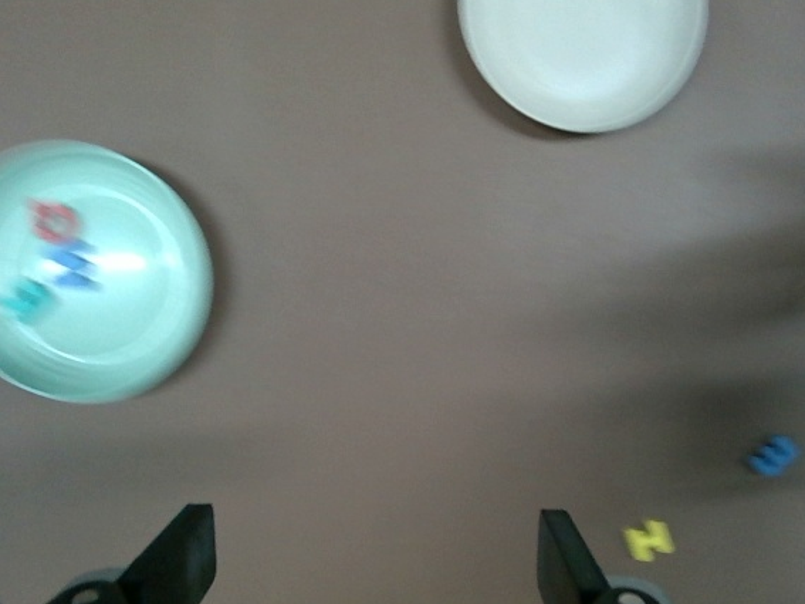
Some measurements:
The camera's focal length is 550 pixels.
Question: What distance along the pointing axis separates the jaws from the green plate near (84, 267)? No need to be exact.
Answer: Roughly 0.29 meters

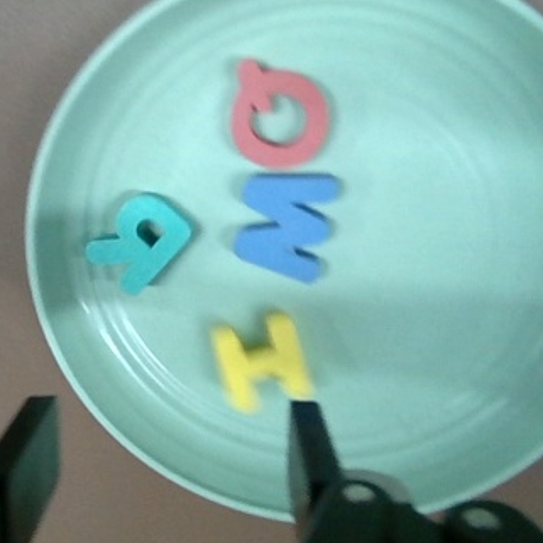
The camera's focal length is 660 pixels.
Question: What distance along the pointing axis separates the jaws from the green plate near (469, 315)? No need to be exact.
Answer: Roughly 0.07 meters

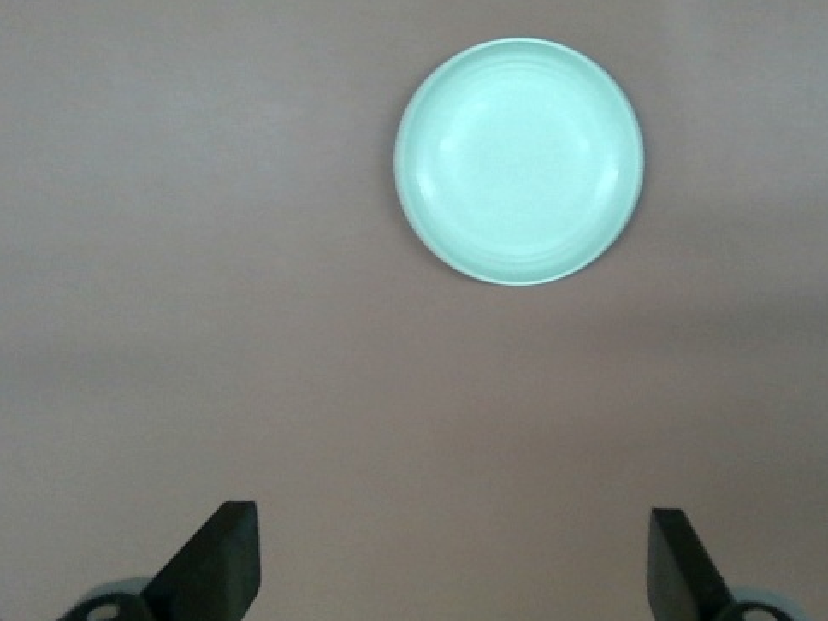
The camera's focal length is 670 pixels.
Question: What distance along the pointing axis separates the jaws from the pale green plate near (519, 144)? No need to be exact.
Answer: Roughly 0.41 meters

